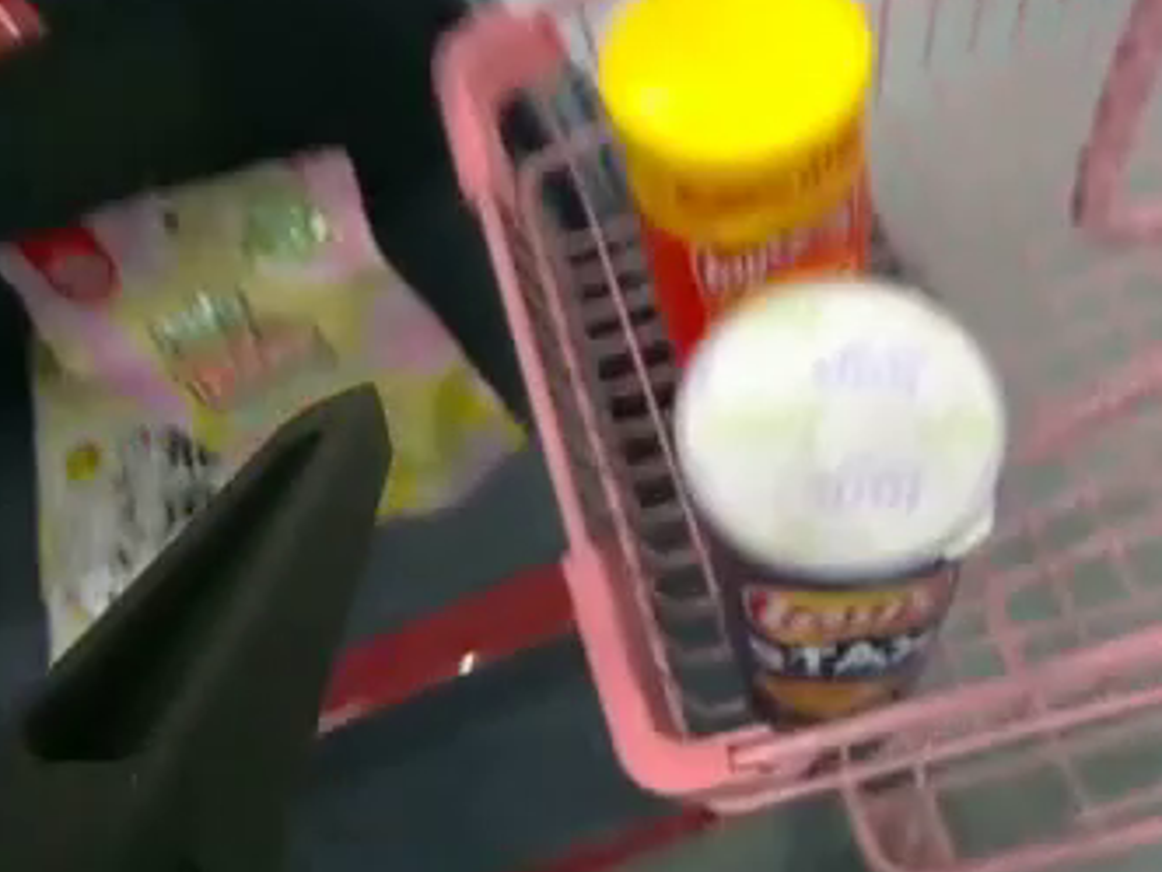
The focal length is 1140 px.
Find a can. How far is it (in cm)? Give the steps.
Position in the image: (845, 432)
Edge pixels: (704, 532), (1004, 446)
Size in pixels = √((1004 - 704)² + (532 - 446)²) = 312 px
Actual size ≈ 6.2 cm
Depth = focal length × actual size / size in pixels = 1140 × 6.2 / 312 = 22.7 cm
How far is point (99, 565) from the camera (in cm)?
62.6
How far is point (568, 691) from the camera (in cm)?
97.9
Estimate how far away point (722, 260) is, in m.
0.30
